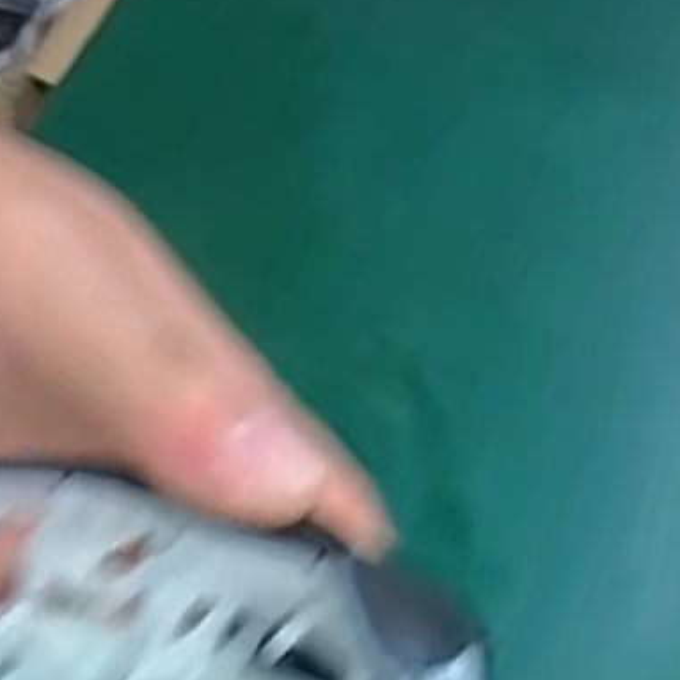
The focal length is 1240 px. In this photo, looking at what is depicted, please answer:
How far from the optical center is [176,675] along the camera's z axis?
0.796 ft

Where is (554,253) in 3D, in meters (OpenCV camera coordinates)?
(0.063, -0.026, 0.363)

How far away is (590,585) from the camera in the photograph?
1.018ft

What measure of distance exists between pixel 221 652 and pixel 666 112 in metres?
0.242

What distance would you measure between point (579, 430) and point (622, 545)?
0.032 m

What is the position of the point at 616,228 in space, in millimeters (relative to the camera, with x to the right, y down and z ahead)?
(83, -34, 369)

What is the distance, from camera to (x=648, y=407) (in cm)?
33.1

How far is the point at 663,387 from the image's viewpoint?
335 mm

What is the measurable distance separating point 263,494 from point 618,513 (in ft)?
0.476

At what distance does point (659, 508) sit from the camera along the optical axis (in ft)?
1.044

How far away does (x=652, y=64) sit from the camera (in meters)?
0.413

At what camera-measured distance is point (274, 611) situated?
241mm

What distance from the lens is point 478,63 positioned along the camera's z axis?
42.4 centimetres

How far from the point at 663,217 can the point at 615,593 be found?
0.120 metres

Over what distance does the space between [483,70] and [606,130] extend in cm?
5.1

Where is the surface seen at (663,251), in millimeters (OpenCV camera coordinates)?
(95, -26, 362)

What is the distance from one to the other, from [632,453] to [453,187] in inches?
4.20

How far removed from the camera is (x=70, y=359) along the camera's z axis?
20.8 cm
